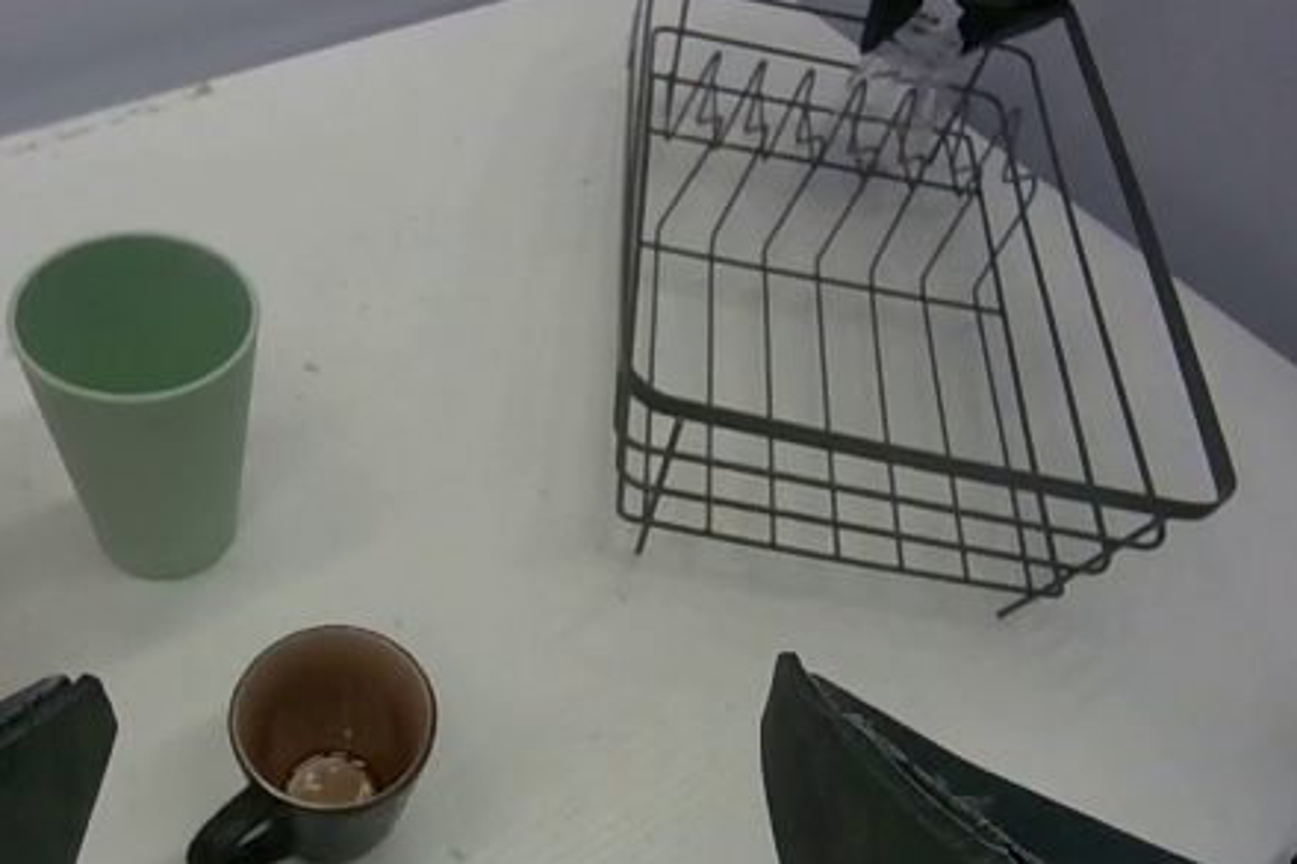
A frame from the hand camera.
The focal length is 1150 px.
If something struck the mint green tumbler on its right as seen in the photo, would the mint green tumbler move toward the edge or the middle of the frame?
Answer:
the edge
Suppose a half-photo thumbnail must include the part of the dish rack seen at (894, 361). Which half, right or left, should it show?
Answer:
right
